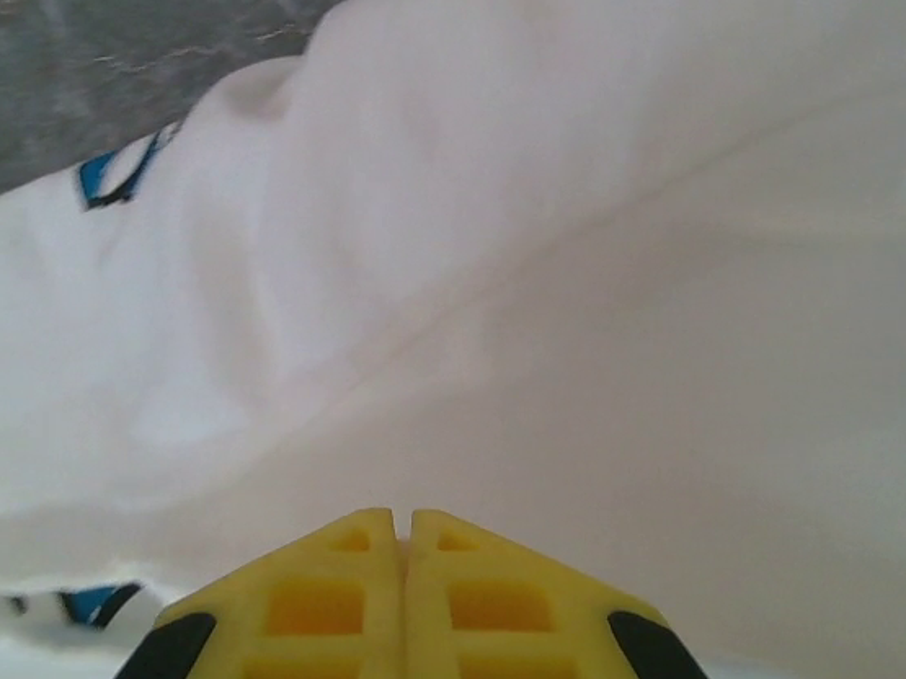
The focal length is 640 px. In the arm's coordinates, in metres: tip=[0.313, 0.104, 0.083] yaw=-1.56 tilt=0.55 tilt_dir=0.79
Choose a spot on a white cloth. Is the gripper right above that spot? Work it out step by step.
White cloth: at (532, 242)
Where the gripper would land: (515, 430)
Gap right in the picture ≈ 0.003 m
Gap up in the picture ≈ 0.044 m
Picture right, in the arm's axes = (cos(yaw), sin(yaw)) = (cos(-1.56), sin(-1.56)) = (0.011, -1.000)
Picture up, in the arm's axes = (-sin(yaw), cos(yaw)) = (1.000, 0.011)
Move = gap right · picture right + gap up · picture up = 0.003 · (0.011, -1.000) + 0.044 · (1.000, 0.011) = (0.044, -0.003) m
Goal = tip + move = (0.313, 0.104) + (0.044, -0.003) = (0.357, 0.101) m
Distance to move = √(0.044² + (-0.003)²) = 0.044 m
Lined up (within 0.02 m)? 0.044 ≥ 0.02, so no
